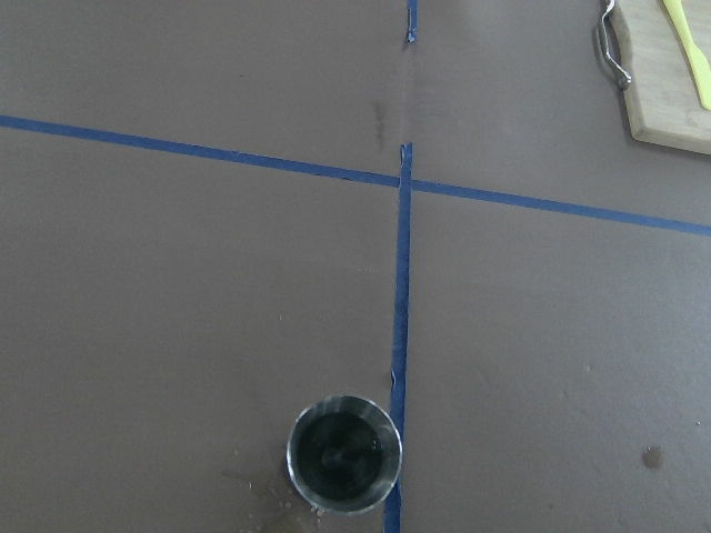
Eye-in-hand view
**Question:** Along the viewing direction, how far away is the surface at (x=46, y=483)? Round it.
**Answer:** The camera is separated from the surface at (x=46, y=483) by 11 in.

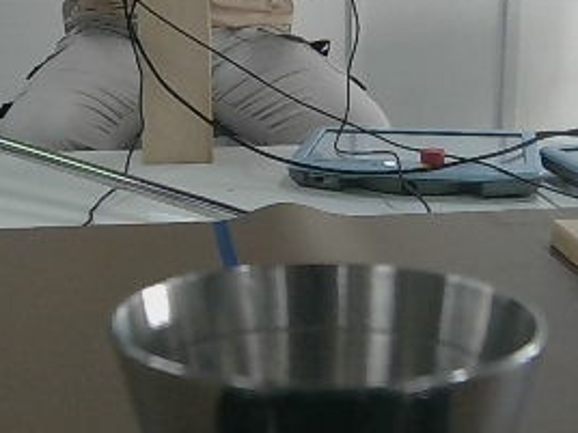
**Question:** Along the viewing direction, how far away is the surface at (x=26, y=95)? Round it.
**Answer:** The camera is separated from the surface at (x=26, y=95) by 60 in.

